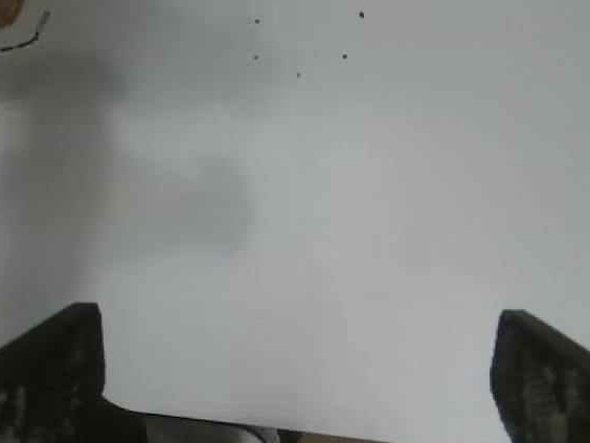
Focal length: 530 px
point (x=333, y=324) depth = 366 mm
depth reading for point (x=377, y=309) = 366 mm
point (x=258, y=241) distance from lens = 375 mm
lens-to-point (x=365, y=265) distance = 370 mm
